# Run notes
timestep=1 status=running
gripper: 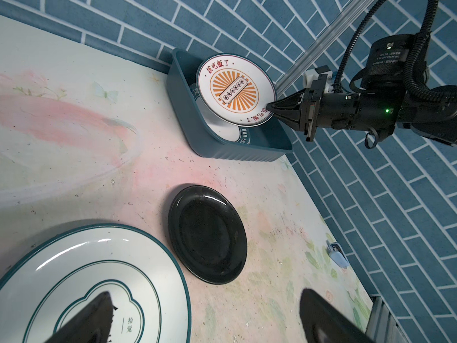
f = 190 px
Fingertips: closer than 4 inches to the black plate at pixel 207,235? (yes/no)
No
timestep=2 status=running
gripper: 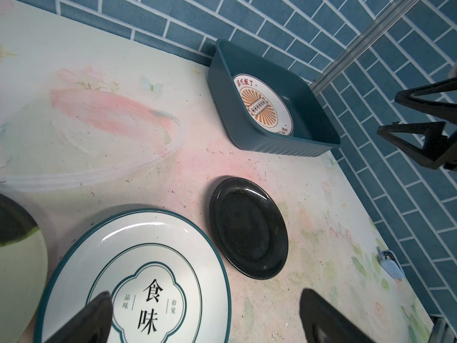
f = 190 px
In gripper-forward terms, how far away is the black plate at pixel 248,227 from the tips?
Roughly 7.4 inches.
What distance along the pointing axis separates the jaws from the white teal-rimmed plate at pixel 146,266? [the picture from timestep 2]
That'd be 3.8 inches.
